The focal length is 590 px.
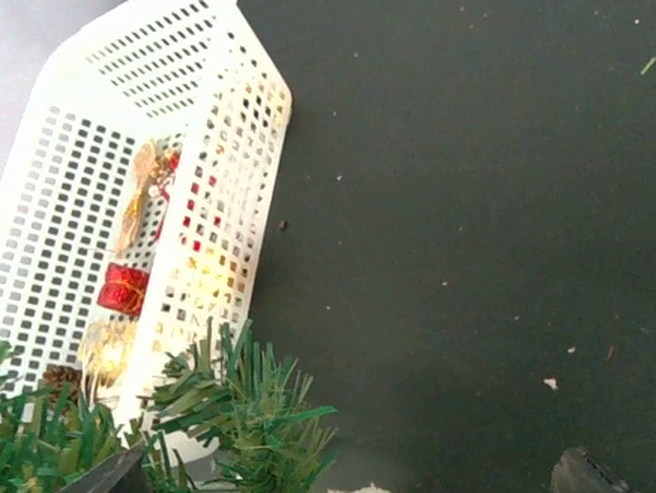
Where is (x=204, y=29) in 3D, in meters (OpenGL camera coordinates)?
(-0.091, 0.161, -0.445)

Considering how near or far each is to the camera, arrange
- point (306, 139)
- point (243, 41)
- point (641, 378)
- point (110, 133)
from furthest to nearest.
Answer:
point (110, 133) > point (306, 139) > point (243, 41) > point (641, 378)

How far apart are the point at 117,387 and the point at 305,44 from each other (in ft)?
1.00

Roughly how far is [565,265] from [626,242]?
29mm

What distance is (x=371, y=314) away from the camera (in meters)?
0.35

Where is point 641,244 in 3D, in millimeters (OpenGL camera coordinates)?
(144, 1, -265)

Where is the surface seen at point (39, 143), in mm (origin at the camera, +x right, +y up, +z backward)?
(-241, 86, -497)

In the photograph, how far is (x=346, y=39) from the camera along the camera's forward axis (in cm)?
44.7

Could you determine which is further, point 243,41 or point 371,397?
point 243,41

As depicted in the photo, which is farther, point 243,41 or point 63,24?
point 63,24

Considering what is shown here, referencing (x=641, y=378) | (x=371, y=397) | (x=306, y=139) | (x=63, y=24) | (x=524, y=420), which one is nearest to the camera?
(x=641, y=378)

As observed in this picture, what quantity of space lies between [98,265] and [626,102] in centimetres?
43.9

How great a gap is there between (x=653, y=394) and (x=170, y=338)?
0.809 ft

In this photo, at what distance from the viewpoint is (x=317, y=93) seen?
17.60 inches

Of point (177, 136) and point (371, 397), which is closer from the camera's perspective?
point (371, 397)

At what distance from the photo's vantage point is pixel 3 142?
0.70m

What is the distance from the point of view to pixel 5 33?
697 millimetres

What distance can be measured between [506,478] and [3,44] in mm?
717

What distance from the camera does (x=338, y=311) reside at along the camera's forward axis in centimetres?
36.5

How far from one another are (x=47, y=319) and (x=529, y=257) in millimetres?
403

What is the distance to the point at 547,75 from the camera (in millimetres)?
327

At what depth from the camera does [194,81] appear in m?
0.50

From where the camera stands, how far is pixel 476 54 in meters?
0.36
